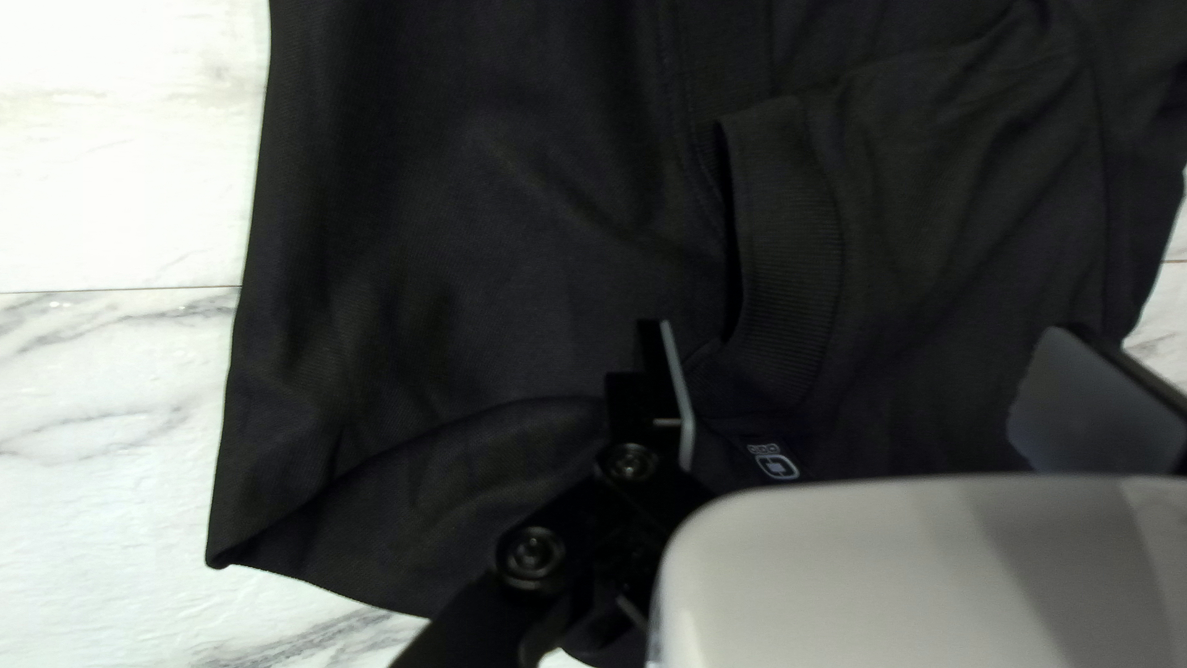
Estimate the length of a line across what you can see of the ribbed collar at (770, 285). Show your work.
Physical span ≈ 9.7 cm
Opposite edges: (754, 412), (794, 97)
Apparent span = sqrt((794 - 754)^2 + (412 - 97)^2) = 318 px
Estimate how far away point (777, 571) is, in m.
0.068
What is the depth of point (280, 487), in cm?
18.0
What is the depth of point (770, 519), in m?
0.074
